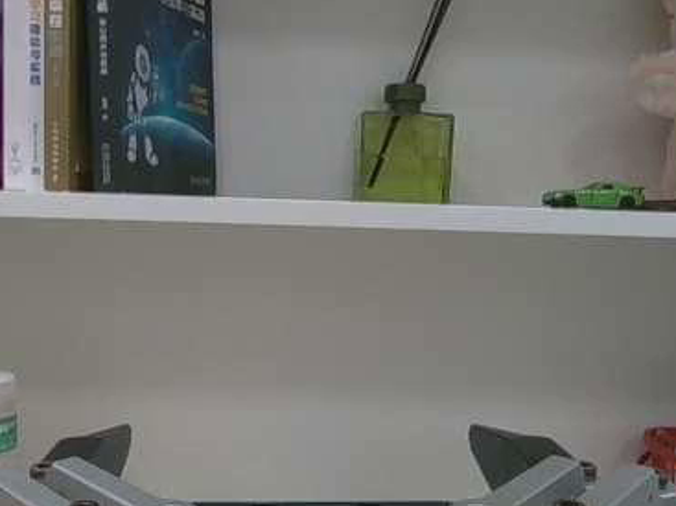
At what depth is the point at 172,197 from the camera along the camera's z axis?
49.8 cm

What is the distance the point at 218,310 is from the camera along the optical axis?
0.744 m

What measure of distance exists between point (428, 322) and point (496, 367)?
89 mm

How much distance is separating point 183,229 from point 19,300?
0.191 meters

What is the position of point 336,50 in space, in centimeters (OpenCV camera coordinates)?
(-0.3, -20.4, 73.9)

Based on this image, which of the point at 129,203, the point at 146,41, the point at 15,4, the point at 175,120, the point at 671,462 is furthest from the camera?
the point at 671,462

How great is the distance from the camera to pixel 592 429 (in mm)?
808

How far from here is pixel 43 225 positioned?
714 millimetres

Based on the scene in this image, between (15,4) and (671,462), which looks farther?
(671,462)

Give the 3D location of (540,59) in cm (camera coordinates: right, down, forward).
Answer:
(20.5, -19.8, 77.0)

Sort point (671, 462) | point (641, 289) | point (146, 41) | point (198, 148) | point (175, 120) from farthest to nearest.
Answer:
point (641, 289) > point (671, 462) > point (198, 148) > point (175, 120) > point (146, 41)

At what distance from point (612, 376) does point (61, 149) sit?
61.1cm

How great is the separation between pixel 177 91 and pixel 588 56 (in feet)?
1.393

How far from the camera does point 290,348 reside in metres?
0.757

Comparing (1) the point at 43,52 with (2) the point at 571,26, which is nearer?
(1) the point at 43,52

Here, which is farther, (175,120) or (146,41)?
(175,120)

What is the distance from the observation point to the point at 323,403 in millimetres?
766

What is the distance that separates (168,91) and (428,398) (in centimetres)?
41.4

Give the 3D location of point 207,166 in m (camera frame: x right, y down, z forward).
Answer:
(-0.128, -0.084, 0.698)

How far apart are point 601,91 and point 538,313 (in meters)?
0.239

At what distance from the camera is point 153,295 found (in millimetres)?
734

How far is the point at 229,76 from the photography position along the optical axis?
2.378 feet

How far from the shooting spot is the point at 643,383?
2.663 ft
